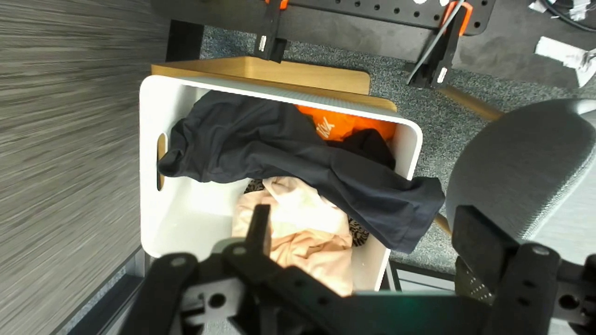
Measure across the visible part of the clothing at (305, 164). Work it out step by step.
True size: about 42.2 cm
Edges: (176, 123), (439, 208)
Size in pixels = sqrt((439 - 176)^2 + (208 - 123)^2) = 276 px
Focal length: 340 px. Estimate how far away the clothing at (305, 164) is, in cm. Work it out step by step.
Distance from the camera = focal length * true size / size in pixels = 340 * 42.2 / 276 = 52.0 cm
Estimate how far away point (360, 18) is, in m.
0.456
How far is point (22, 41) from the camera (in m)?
0.540
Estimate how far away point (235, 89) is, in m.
0.444
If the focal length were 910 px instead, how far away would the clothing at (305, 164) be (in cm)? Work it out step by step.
Distance from the camera = focal length * true size / size in pixels = 910 * 42.2 / 276 = 139.1 cm
